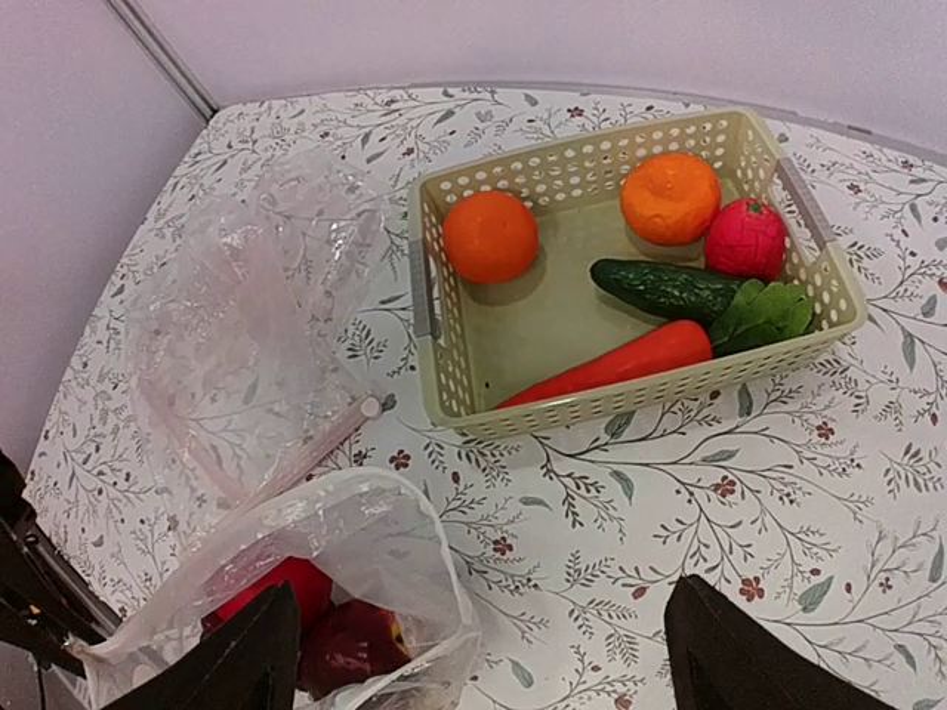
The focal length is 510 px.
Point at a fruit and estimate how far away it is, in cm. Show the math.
Location: (491, 230)
Edges: (443, 237), (537, 237)
Span in pixels = 537 - 443 = 94 px
Real span ~ 7.2 cm
Distance from the camera = focal length * real span / span in pixels = 510 * 7.2 / 94 = 39.1 cm
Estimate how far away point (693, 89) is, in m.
0.471
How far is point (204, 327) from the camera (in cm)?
50.1
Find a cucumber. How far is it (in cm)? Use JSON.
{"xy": [672, 292], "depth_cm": 34.2}
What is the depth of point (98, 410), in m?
0.508
